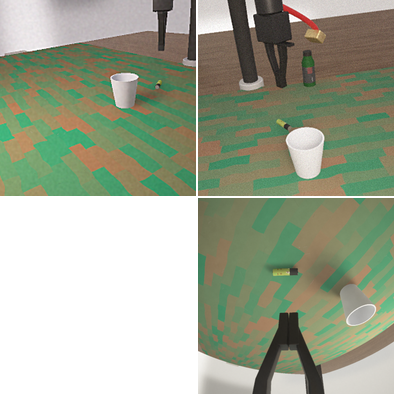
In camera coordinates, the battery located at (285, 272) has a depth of 22.0 centimeters.
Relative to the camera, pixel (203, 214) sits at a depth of 12.7 centimeters.
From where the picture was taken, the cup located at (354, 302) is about 21.4 centimeters away.
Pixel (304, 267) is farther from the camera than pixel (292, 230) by 5.3 centimeters.
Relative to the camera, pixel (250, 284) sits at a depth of 25.1 centimeters.
